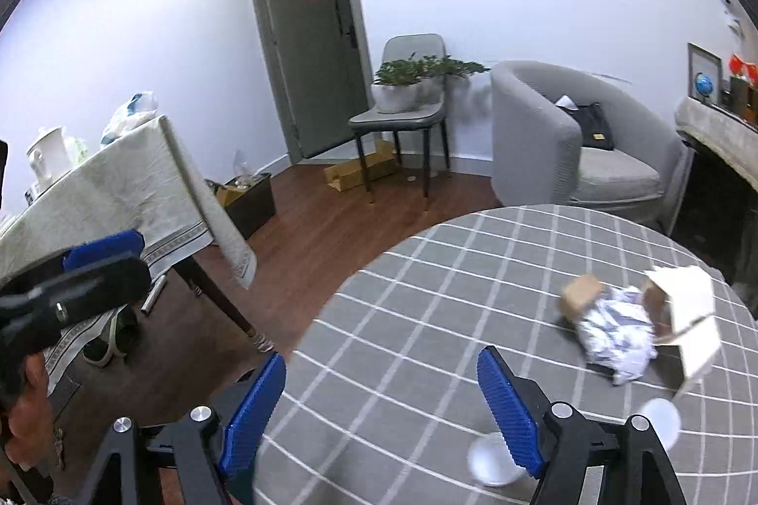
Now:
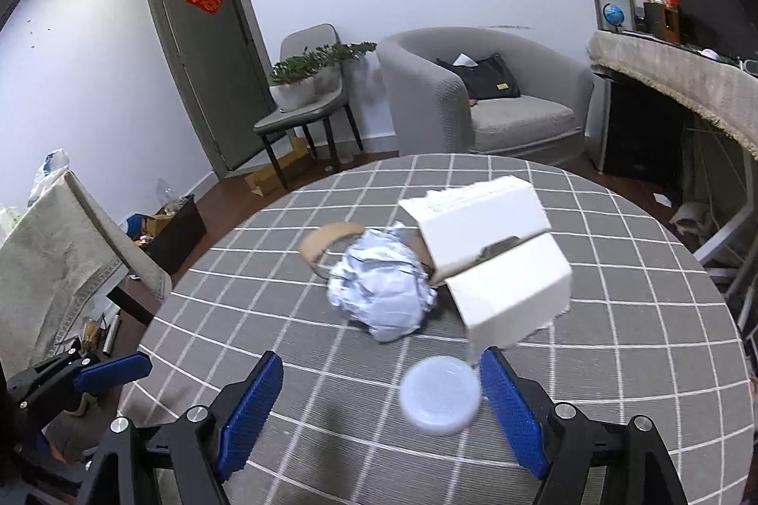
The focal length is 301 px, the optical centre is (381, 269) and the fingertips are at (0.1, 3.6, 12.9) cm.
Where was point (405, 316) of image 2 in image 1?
[637, 365]
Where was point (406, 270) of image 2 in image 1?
[647, 329]
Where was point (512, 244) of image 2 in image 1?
[700, 320]
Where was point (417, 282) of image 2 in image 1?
[649, 340]
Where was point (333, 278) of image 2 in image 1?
[594, 327]
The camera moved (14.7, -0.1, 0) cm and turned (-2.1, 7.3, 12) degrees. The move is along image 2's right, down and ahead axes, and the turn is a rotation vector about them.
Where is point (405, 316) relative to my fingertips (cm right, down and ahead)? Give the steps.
In image 1: (637, 365)
Lens distortion: too large to triangulate
Depth by eye ≈ 15.8 cm
Right of the camera = (x - centre x) · depth / focal length = (405 - 381) · 15.8 / 301 = 1.3 cm
Down from the camera = (y - centre y) · depth / focal length = (316 - 269) · 15.8 / 301 = 2.5 cm
From the fingertips = (right, down, depth) - fingertips = (1.3, 2.5, 15.8) - (0.1, 3.6, 12.9) = (1.2, -1.1, 2.9) cm
If I closed now, would that point be between the fingertips? no
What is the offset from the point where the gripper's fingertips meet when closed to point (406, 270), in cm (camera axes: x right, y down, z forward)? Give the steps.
In image 1: (647, 329)
Lens distortion: too large to triangulate
Depth by eye ≈ 15.9 cm
Right of the camera = (x - centre x) · depth / focal length = (406 - 381) · 15.9 / 301 = 1.3 cm
Down from the camera = (y - centre y) · depth / focal length = (270 - 269) · 15.9 / 301 = 0.1 cm
From the fingertips = (right, down, depth) - fingertips = (1.3, 0.1, 15.9) - (0.1, 3.6, 12.9) = (1.2, -3.5, 3.0) cm
If I closed now, would that point be between the fingertips? no
